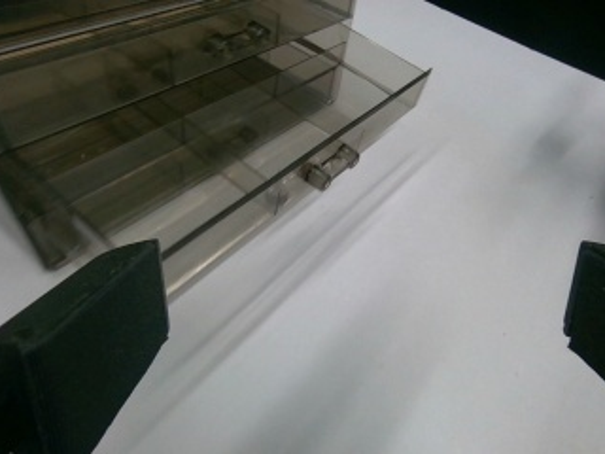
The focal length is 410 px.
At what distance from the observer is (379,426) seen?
0.587ft

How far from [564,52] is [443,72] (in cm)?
26.4

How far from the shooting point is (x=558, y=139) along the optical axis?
34.7 cm

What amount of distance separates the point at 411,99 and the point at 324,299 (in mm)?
146

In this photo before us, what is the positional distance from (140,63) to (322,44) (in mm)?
134

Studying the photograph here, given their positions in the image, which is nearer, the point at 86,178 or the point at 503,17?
the point at 86,178

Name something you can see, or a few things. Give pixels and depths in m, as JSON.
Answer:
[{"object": "small handle", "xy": [329, 169], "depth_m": 0.207}]

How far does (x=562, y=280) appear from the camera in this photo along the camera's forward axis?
0.801 ft

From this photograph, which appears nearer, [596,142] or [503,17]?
[596,142]

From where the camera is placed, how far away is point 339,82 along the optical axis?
1.039ft

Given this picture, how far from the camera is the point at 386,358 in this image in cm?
19.9

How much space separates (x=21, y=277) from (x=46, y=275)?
11mm

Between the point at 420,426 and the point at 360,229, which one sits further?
the point at 360,229

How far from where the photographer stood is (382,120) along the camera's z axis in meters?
0.247

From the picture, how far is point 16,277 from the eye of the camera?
20.4 centimetres

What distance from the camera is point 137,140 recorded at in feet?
0.660

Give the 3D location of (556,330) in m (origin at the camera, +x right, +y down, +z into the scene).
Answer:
(0.143, 0.058, 0.221)

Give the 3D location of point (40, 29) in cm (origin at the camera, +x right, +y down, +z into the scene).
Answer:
(-9.0, -6.8, 14.7)
